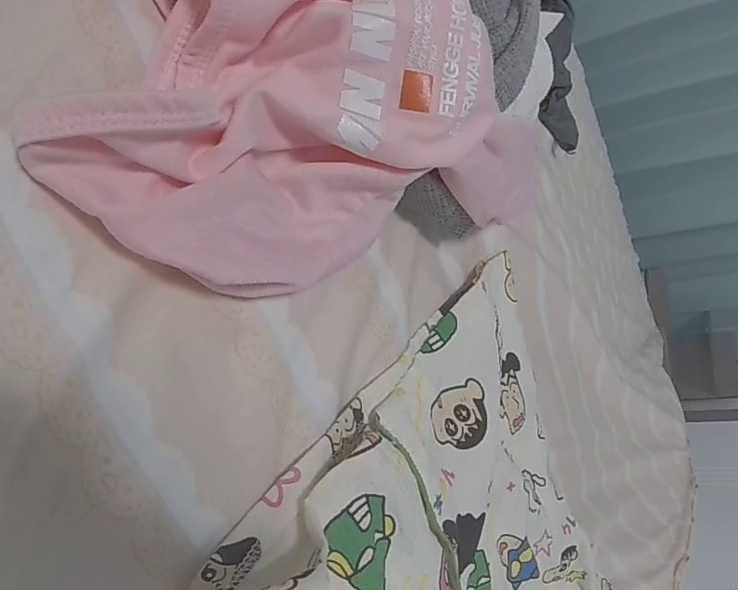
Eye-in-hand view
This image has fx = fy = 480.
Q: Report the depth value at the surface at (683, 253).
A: around 146.3 cm
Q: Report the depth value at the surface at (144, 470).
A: around 13.9 cm
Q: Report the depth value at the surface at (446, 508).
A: around 24.4 cm
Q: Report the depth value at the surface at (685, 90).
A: around 118.4 cm
